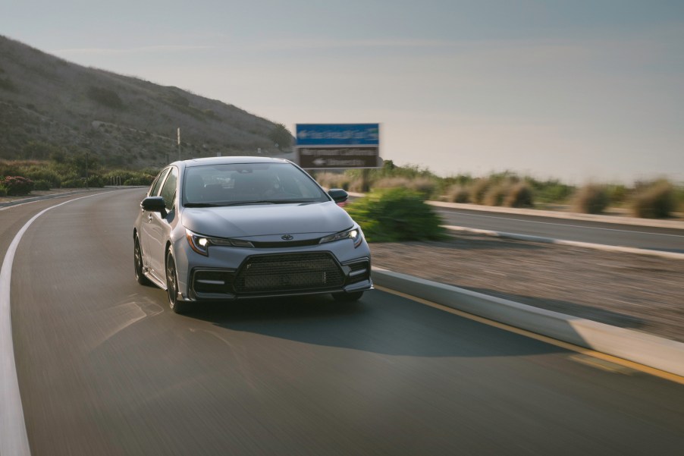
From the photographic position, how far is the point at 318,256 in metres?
8.24

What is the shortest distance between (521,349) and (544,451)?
8.28 feet

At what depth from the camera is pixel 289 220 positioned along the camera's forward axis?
8484mm

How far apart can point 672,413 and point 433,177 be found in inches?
1595

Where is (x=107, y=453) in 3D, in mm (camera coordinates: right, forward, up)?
(-1261, 4562, -1210)

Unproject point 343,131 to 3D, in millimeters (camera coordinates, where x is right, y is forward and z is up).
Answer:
(37, 27766, 3148)

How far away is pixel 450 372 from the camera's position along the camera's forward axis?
6.24 meters

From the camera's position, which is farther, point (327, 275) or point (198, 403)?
point (327, 275)

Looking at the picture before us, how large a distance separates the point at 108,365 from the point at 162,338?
1.01 meters

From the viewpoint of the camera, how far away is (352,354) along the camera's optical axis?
6.86 meters

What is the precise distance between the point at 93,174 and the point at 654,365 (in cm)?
7801

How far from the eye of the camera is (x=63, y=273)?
1245 cm

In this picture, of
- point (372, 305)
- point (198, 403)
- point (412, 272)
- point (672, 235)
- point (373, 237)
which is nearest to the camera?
point (198, 403)

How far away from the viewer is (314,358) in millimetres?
6734

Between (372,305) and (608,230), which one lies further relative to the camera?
(608,230)

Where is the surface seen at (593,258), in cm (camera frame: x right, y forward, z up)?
(376, 1270, -45)

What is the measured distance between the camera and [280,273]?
8109 mm

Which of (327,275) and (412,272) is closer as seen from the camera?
(327,275)

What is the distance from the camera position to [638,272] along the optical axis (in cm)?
1101

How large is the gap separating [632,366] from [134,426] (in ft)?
12.1

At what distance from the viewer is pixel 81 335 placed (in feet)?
25.6

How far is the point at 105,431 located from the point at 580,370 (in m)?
3.40

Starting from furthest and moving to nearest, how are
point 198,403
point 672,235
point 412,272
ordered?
point 672,235 > point 412,272 > point 198,403
